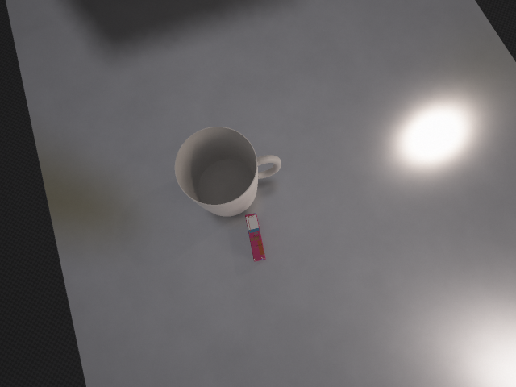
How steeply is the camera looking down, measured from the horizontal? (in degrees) 77
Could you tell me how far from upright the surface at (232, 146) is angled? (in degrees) 2
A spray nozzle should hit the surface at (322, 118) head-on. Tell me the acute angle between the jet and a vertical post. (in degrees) 0
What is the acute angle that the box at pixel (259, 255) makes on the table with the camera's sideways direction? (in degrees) 79
